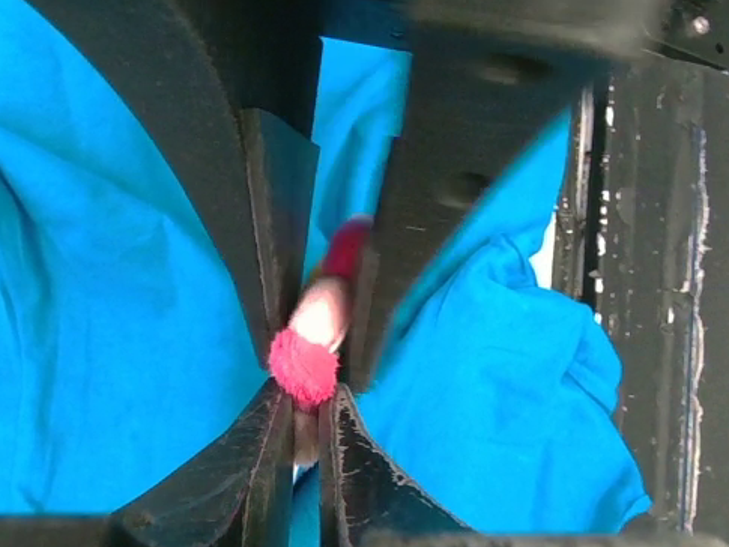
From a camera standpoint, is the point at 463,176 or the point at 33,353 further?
the point at 33,353

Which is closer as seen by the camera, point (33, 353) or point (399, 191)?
point (399, 191)

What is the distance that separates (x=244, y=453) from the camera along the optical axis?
0.317 ft

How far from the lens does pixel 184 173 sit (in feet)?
0.340

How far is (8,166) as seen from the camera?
0.208 metres

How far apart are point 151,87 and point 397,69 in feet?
0.729

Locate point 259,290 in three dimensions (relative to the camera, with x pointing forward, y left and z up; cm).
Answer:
(12.5, 2.1, -0.3)

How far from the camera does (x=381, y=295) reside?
121 millimetres

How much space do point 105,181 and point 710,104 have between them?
32.4cm

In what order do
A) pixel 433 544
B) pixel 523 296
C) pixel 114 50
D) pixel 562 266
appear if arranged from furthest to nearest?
pixel 562 266 > pixel 523 296 > pixel 114 50 > pixel 433 544

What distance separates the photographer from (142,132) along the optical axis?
0.802 ft

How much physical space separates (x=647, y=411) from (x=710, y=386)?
44mm

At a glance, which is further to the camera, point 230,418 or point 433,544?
point 230,418

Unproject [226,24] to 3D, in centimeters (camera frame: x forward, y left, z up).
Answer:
(7.9, 1.7, 3.0)

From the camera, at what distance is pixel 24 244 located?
22.2cm

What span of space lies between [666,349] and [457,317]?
0.129 metres

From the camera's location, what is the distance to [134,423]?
0.750 ft

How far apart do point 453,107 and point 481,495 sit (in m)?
0.245

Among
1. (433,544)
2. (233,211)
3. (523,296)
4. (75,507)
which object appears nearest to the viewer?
(433,544)

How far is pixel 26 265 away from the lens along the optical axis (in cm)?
22.2

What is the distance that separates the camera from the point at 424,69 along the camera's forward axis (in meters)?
0.068

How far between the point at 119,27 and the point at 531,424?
264 millimetres

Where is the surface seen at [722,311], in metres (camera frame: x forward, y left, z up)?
(0.352, -0.191, -0.021)
